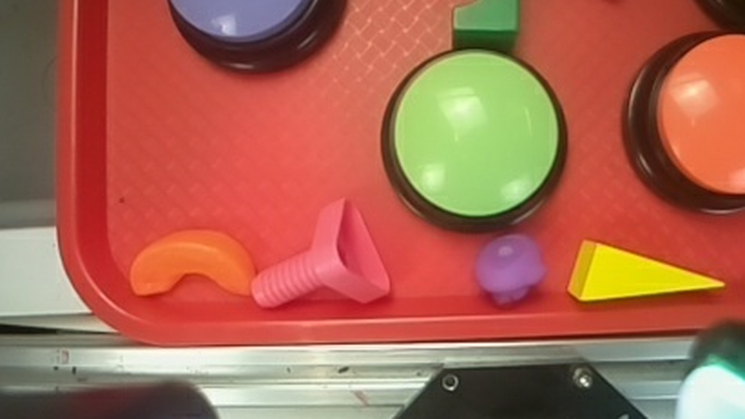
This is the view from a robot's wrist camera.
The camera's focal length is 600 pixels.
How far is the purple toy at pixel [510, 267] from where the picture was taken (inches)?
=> approximately 10.5 inches
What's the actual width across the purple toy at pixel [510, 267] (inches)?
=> approximately 1.2 inches
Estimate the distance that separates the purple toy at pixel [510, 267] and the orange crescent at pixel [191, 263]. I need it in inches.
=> approximately 5.7 inches
